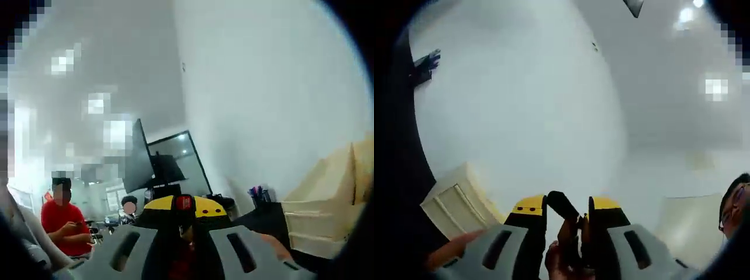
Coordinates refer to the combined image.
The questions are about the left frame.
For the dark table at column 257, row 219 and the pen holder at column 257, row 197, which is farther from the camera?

pen holder

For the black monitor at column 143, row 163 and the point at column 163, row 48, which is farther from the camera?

point at column 163, row 48

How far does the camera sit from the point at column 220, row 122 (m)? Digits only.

0.946

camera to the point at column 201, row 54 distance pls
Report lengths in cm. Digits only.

74.9

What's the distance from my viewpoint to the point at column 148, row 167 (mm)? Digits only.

625

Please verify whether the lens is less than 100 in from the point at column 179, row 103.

Yes.

